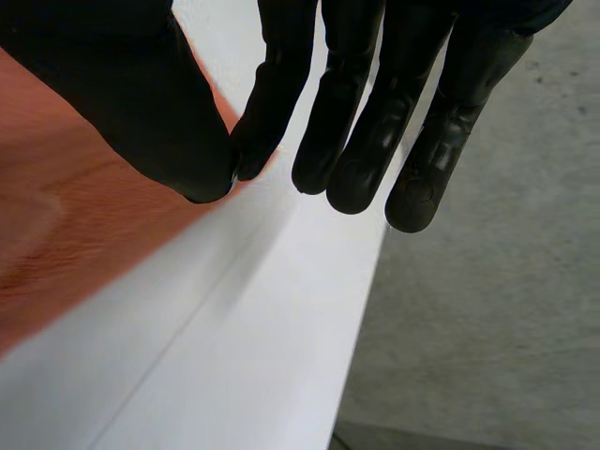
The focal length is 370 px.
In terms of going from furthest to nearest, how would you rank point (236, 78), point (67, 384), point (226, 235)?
point (236, 78) > point (226, 235) > point (67, 384)

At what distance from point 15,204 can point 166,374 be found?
0.093 m

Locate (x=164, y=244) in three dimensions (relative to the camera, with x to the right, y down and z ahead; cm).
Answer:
(-6.6, 1.1, 18.5)

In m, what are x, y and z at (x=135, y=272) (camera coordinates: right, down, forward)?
(-0.074, 0.023, 0.168)

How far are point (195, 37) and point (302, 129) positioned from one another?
0.396ft

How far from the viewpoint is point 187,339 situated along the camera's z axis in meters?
0.179

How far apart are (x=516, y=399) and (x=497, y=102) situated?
0.715m

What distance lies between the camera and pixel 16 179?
14.1cm

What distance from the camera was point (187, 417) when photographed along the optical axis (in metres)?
0.166

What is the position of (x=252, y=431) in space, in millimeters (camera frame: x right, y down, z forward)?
(-23, 110, 192)

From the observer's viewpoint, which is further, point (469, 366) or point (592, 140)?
point (469, 366)

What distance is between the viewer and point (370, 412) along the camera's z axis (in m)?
1.115

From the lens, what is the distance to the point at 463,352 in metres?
0.842

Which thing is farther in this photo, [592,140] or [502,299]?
[502,299]

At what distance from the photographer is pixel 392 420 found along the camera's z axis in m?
1.099

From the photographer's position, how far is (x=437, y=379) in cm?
92.4

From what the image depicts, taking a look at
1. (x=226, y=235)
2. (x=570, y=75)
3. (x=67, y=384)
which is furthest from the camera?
(x=570, y=75)

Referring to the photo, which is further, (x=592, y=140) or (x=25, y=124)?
(x=592, y=140)

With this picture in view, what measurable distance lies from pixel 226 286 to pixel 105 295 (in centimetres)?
6.8

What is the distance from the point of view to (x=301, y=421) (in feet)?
0.730

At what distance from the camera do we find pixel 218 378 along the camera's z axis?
186 millimetres

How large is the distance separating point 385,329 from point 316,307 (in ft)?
2.246
